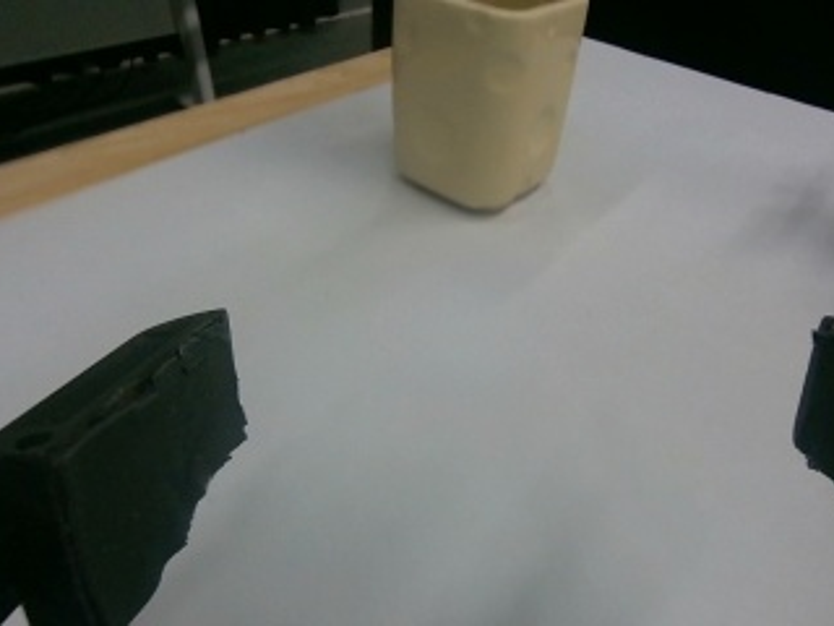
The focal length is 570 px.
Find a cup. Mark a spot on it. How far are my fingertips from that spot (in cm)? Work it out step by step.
Where the fingertips would meet: at (512, 351), depth ≈ 11.4 cm
Cup: at (488, 100), depth ≈ 28.2 cm
Forward = object depth - fingertip depth = 28.2 - 11.4 = 16.8 cm
Right of the fingertips ≈ 0.3 cm
Down from the fingertips ≈ -11.4 cm
Straight-line distance = √(forward² + right² + down²) = √(16.8² + 0.3² + (-11.4)²) = 20.3 cm
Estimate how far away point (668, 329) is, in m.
0.275
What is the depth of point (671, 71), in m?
0.557
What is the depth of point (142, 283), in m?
0.265
